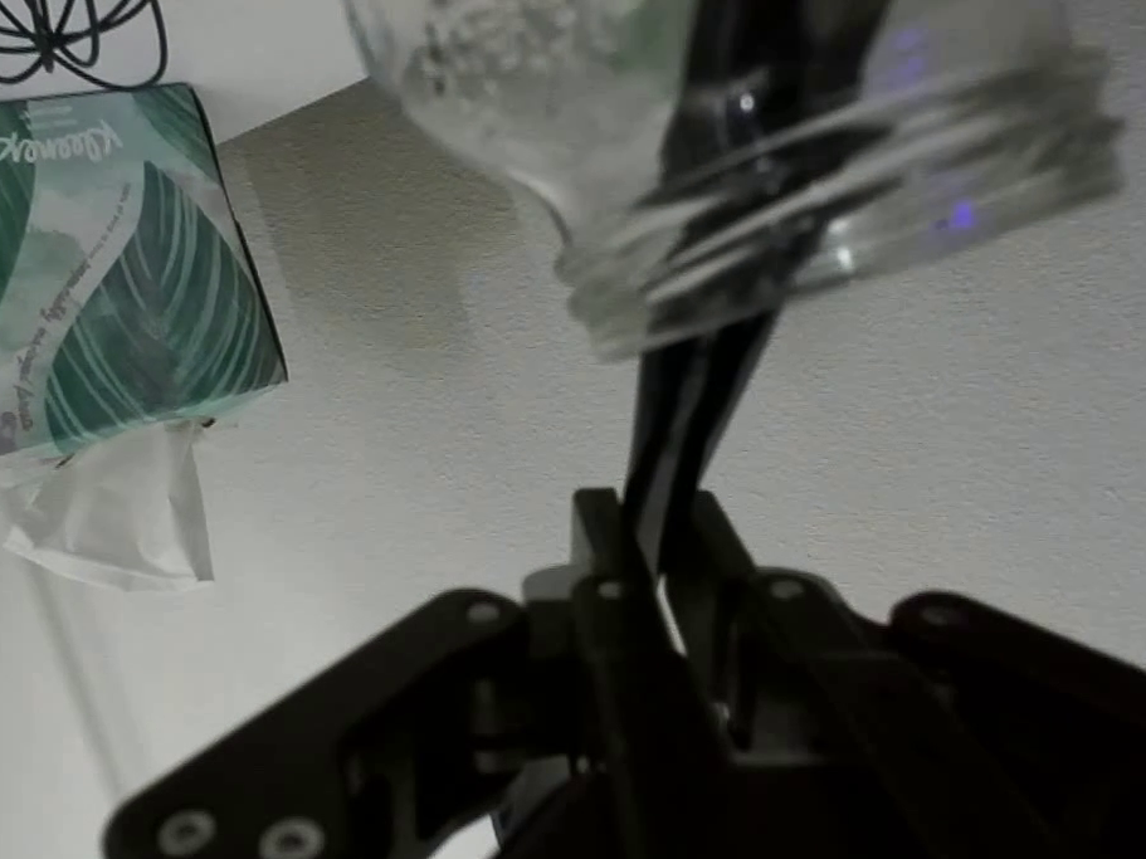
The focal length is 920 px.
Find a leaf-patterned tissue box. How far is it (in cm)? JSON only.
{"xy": [97, 301], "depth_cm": 34.1}
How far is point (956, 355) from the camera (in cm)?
56.6
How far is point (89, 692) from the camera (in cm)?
71.9
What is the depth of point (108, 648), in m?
0.712
